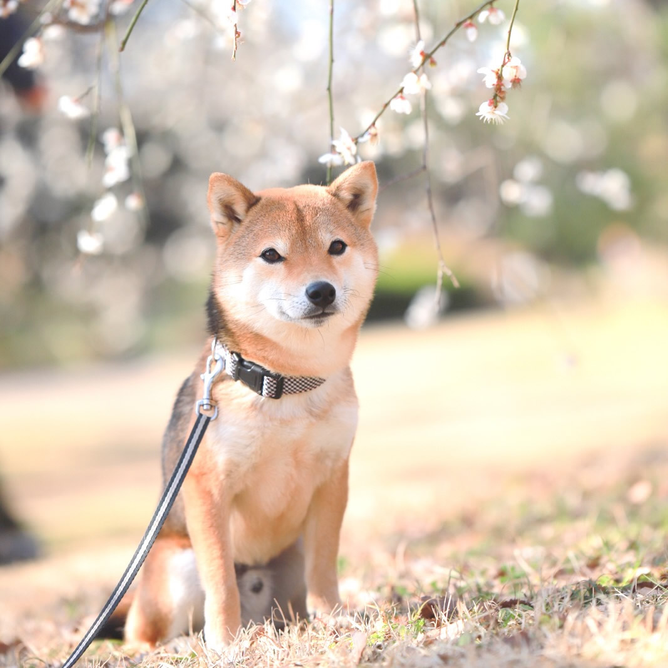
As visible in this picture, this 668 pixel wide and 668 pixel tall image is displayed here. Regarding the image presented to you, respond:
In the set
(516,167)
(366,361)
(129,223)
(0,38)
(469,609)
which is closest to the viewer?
(469,609)

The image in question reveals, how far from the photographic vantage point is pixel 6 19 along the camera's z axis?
277 inches

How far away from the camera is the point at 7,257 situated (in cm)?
1475

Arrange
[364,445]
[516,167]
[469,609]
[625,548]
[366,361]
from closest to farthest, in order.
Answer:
1. [469,609]
2. [625,548]
3. [516,167]
4. [364,445]
5. [366,361]

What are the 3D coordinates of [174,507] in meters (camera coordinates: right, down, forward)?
(-0.61, 0.67, 3.15)

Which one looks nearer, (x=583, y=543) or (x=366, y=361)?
(x=583, y=543)

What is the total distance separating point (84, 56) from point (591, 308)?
10.9 meters

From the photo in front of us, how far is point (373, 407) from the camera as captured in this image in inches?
489

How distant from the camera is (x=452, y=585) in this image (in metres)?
3.23

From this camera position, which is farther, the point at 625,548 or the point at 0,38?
the point at 0,38

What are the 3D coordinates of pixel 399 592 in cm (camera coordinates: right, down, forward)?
(26, 105, 334)

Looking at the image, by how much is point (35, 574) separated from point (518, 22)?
19.6 feet

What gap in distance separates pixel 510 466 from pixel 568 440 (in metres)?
1.29

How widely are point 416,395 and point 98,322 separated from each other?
8136mm

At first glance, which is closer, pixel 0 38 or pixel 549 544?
pixel 549 544

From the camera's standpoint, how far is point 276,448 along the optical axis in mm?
2773

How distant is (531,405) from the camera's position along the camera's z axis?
10.8 metres

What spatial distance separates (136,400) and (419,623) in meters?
12.2

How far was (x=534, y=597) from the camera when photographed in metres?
2.65

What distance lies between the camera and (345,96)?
297 inches

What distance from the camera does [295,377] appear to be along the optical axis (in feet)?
9.21

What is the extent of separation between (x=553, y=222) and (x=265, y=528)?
1321cm

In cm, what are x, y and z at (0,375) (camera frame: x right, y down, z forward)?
(-720, 91, 1773)
